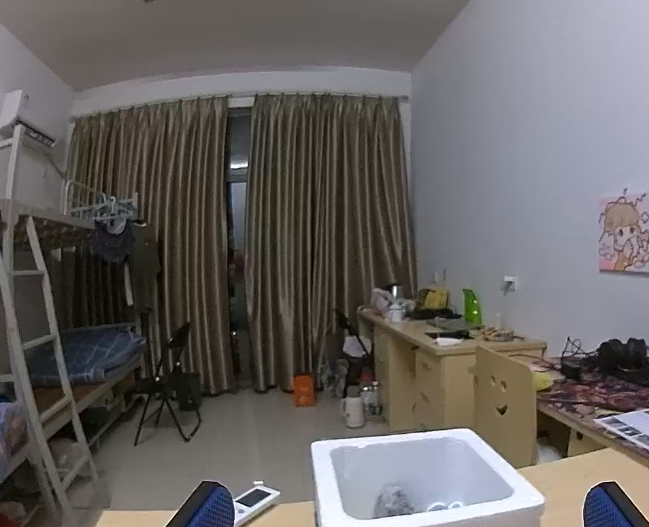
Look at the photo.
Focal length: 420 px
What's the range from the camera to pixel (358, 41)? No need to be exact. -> That's 3.4 m.
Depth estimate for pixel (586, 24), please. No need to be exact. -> Approximately 1.4 m.
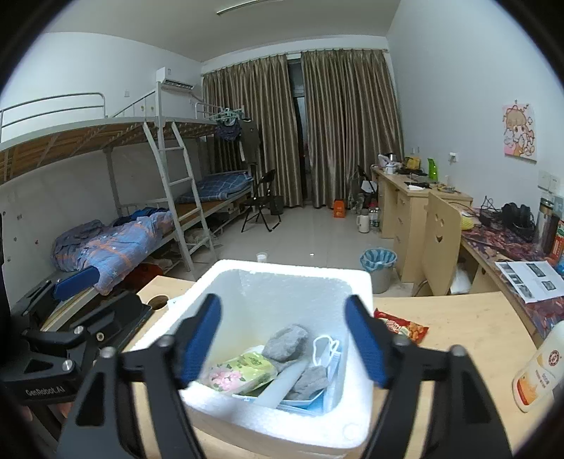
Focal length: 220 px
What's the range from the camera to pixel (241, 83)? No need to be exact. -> That's 3.0 m.
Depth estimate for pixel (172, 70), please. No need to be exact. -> Approximately 2.4 m.
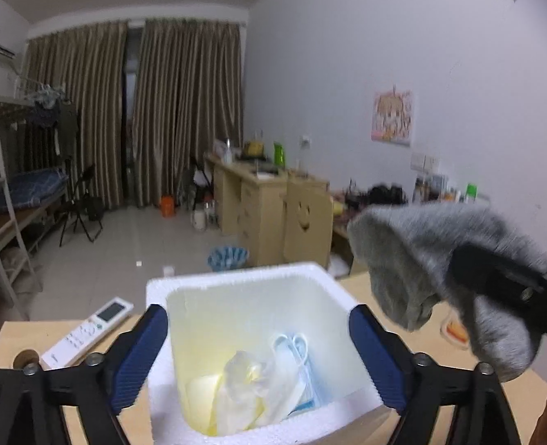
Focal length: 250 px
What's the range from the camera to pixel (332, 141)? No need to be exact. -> That's 1.8 m.
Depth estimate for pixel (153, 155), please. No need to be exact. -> Approximately 3.0 m.
